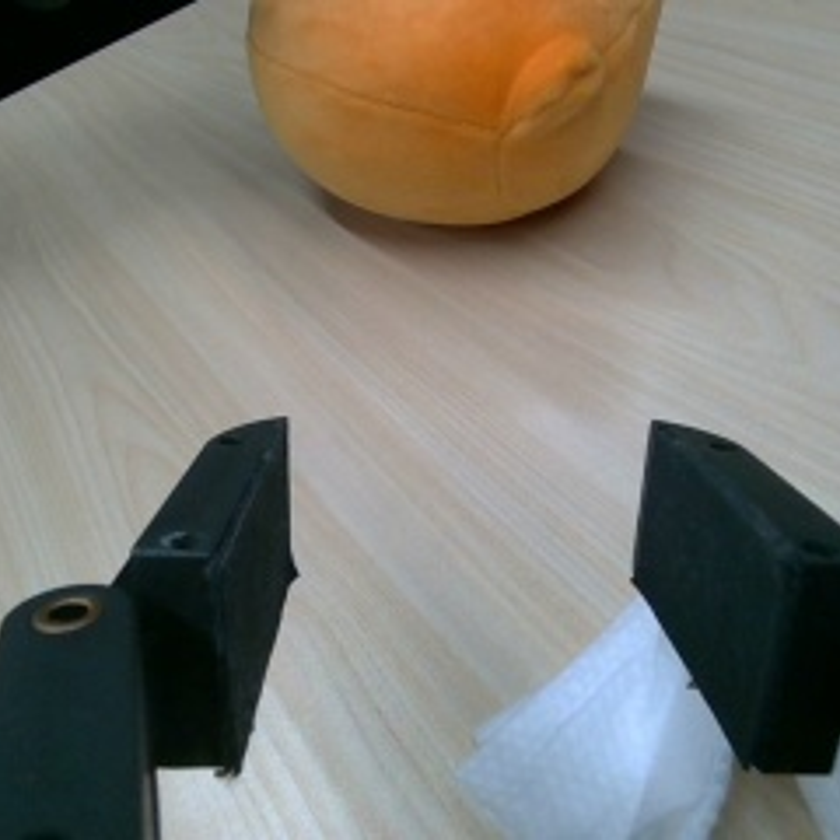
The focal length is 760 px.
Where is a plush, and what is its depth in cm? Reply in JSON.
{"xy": [449, 106], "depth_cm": 22.4}
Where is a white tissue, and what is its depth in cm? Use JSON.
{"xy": [600, 761], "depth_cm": 15.3}
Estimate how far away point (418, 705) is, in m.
0.17
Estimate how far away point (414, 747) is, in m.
0.17
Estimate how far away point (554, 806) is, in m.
0.15
